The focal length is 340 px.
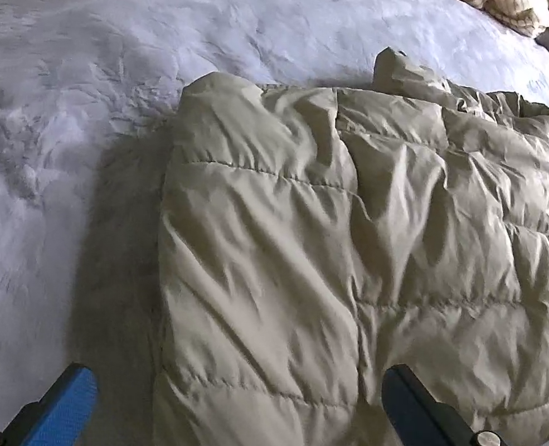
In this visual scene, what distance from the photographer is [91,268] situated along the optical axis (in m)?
0.191

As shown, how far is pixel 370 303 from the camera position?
0.169m

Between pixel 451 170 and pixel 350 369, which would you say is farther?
pixel 451 170

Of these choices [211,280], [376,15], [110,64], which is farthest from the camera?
[376,15]

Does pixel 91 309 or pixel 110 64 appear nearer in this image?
pixel 91 309

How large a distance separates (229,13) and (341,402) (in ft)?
1.183

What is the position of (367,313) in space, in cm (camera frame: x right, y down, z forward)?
(4.8, 4.5, 16.7)

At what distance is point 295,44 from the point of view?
11.99 inches

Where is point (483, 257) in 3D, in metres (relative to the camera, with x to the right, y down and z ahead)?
(0.126, 0.017, 0.178)

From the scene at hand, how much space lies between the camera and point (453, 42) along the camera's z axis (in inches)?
15.95

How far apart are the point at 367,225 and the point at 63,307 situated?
183 millimetres

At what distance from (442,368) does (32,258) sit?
10.05 inches

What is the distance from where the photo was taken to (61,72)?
0.234 metres

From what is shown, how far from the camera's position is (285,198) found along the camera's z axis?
0.585 feet

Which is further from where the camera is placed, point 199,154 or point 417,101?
point 417,101

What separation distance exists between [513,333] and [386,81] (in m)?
0.231

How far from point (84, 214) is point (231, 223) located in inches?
4.44

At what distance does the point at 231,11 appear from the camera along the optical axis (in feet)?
1.044

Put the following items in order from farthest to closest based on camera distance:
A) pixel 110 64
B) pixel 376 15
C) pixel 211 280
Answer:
pixel 376 15 → pixel 110 64 → pixel 211 280

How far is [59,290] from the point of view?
179mm

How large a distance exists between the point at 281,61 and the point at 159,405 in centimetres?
28.1

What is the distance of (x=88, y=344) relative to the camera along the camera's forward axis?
0.557 ft

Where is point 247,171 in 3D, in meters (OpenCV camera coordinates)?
(-0.014, -0.027, 0.181)
